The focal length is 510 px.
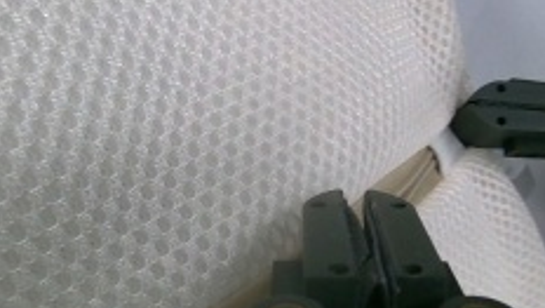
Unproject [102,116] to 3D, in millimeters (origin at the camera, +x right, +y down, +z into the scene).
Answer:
(-30, -7, 95)

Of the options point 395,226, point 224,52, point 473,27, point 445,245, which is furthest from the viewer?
point 473,27

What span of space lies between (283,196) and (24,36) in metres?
0.054

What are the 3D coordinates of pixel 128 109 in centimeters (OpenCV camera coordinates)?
(-2.7, -0.8, 9.8)

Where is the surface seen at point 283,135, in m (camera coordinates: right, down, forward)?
(0.003, -0.004, 0.123)

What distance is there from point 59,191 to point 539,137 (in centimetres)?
15.1

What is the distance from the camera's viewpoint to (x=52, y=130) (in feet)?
0.290

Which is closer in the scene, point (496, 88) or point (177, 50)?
point (177, 50)

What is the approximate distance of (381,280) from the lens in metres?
0.083

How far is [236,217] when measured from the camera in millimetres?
109

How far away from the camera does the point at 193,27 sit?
111 mm

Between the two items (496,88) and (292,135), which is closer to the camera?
(292,135)

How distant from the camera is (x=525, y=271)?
0.558 feet

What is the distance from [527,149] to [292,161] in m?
0.104

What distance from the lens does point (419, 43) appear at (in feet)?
0.547

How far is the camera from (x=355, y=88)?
14.3 cm

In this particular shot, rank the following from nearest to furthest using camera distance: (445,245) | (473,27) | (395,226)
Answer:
(395,226) < (445,245) < (473,27)

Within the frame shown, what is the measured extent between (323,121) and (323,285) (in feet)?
0.206

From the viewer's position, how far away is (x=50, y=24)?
0.091 meters

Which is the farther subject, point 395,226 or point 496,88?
point 496,88

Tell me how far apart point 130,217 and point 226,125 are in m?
0.030

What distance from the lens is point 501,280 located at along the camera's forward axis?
0.164m
